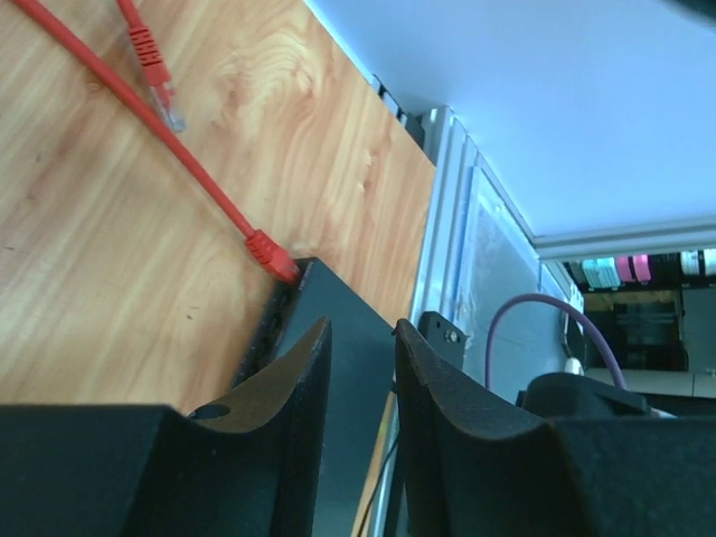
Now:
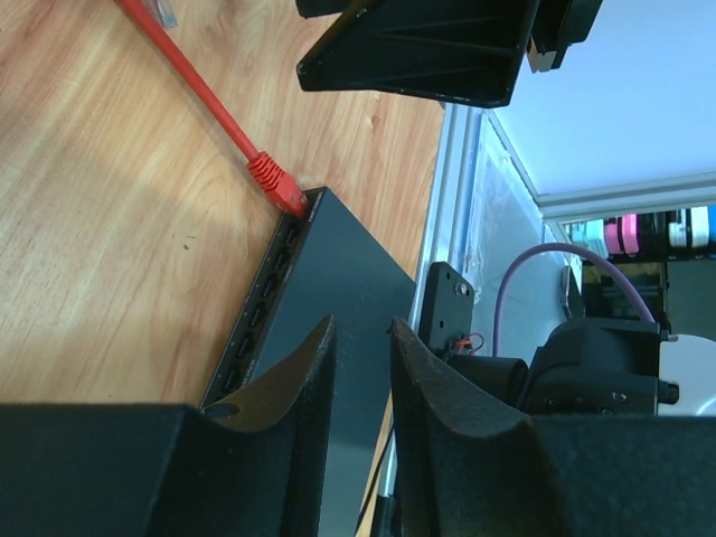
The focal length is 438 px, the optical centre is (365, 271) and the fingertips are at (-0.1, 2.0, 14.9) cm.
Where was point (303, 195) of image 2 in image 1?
[295, 265]
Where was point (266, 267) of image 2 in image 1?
[261, 330]
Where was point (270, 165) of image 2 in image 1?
[264, 241]
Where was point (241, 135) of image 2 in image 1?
[239, 217]
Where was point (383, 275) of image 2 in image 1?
[371, 333]
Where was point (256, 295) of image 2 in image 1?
[251, 357]
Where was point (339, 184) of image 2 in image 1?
[332, 246]
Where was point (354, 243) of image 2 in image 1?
[343, 306]
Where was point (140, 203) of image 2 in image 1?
[150, 282]
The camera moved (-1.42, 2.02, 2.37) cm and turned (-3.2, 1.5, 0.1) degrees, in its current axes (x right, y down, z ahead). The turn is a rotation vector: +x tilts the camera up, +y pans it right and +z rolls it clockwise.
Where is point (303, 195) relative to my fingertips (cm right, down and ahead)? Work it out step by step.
Match in image 1: (295, 265)
Lens distortion: small
Corrected for the turn = (295, 265) rotated by (3.2, -1.5, -0.1) degrees = (283, 241)
Shift in y = 241 - 195 = 46 px
Pixels from centre = 241 - 271 = -30 px
Depth = (focal length × move down - pixels from centre × move ahead) / shift = (438 × 2.02 - (-30) × 2.37) / 46 = (884.76 - (-71.1)) / 46 = 955.86 / 46 = 20.8 cm
Right of the camera = (x - centre x) × depth / focal length = (303 - 365) × 20.8 / 438 = -2.9 cm
Down from the camera = (y - centre y) × depth / focal length = (195 - 271) × 20.8 / 438 = -3.6 cm
Offset = (right, down, depth) - fingertips = (-2.9, -3.6, 20.8) - (-0.1, 2.0, 14.9) = (-2.8, -5.6, 5.9) cm
Between the fingers? no
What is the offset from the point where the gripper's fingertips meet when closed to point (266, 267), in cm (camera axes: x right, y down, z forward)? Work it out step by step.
Match in image 1: (261, 330)
Lens distortion: small
Corrected for the turn = (261, 330) rotated by (3.2, -1.5, -0.1) degrees = (250, 306)
Shift in y = 306 - 267 = 39 px
Pixels from centre = 306 - 271 = 35 px
Depth = (focal length × move down - pixels from centre × move ahead) / shift = (438 × 2.02 - 35 × 2.37) / 39 = (884.76 - 82.95) / 39 = 801.81 / 39 = 20.6 cm
Right of the camera = (x - centre x) × depth / focal length = (266 - 365) × 20.6 / 438 = -4.7 cm
Down from the camera = (y - centre y) × depth / focal length = (267 - 271) × 20.6 / 438 = -0.2 cm
Offset = (right, down, depth) - fingertips = (-4.7, -0.2, 20.6) - (-0.1, 2.0, 14.9) = (-4.6, -2.2, 5.7) cm
Between the fingers? no
